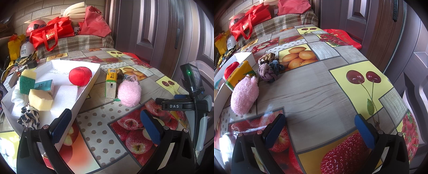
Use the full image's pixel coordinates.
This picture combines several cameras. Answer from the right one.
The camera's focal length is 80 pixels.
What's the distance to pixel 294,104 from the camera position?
Roughly 12.2 cm from the viewpoint.
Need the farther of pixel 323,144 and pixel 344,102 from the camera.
Pixel 344,102 sits farther back.
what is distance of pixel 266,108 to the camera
Depth: 11.5 cm.
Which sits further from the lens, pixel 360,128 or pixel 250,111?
The farther one is pixel 250,111.
